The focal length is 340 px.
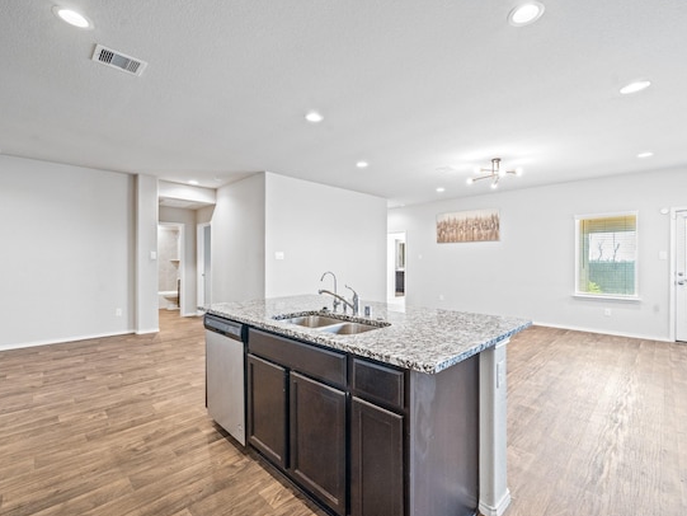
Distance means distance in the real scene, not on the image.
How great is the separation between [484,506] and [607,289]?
17.4ft

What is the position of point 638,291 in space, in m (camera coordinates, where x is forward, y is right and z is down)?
(5.13, 4.65, 0.53)

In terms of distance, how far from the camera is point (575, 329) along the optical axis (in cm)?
570

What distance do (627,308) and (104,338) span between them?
824 cm

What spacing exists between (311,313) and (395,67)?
1.82 meters

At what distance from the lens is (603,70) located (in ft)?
7.45

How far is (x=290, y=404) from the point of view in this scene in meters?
1.88

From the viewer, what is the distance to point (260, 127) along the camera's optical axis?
3.48 metres

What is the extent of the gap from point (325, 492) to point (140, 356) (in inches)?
145

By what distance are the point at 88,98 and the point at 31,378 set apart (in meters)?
2.93

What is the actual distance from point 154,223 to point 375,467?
5654 millimetres

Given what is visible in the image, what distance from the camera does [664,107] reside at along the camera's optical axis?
2.85 m

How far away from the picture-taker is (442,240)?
770 cm

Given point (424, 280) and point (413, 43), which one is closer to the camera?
point (413, 43)

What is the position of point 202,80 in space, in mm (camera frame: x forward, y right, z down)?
(2549, -1047, -1325)

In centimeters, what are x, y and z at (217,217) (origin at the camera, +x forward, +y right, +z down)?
(661, -242, -78)

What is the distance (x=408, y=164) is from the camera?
479cm

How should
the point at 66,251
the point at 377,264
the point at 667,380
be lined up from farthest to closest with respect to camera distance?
the point at 377,264
the point at 66,251
the point at 667,380

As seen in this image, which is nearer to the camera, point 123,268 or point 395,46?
point 395,46

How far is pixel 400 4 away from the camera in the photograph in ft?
5.66

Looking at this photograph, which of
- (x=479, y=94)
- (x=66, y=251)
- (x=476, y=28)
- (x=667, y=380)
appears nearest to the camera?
(x=476, y=28)

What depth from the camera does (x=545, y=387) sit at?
3263 millimetres

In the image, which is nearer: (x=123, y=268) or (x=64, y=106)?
(x=64, y=106)
